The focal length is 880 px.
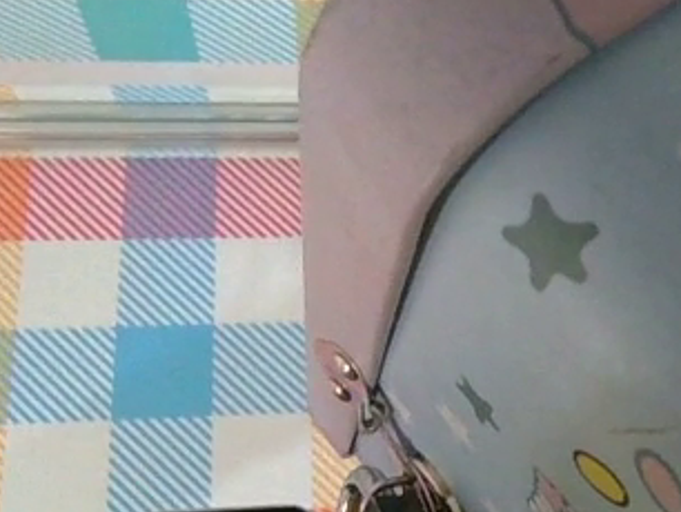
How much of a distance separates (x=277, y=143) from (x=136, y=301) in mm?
206

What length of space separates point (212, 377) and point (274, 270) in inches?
4.64

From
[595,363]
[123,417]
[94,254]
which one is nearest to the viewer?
[595,363]

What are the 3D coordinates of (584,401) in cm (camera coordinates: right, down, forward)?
(2.0, 1.2, 7.0)

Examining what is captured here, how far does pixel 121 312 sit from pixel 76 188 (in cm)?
13.6

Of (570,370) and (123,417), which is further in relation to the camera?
(123,417)

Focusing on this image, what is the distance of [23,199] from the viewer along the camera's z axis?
2.887ft

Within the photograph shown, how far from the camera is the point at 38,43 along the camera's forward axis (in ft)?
2.658

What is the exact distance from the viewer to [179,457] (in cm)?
78.1

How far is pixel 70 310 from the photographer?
837 mm

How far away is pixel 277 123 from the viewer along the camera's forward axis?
89.0 centimetres

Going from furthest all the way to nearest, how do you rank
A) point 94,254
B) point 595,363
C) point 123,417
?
point 94,254
point 123,417
point 595,363

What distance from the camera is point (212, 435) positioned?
0.789m

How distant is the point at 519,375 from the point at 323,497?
0.719 m

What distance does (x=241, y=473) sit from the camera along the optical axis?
775 mm

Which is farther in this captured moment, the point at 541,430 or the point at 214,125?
the point at 214,125

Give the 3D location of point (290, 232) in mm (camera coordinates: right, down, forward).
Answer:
(-46, -21, 868)

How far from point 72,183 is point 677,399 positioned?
0.874 m

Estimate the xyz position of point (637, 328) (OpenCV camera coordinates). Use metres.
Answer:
(0.022, 0.005, 0.063)

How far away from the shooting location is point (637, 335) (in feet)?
0.208

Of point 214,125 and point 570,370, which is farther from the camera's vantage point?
point 214,125

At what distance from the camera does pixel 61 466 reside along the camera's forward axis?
779mm
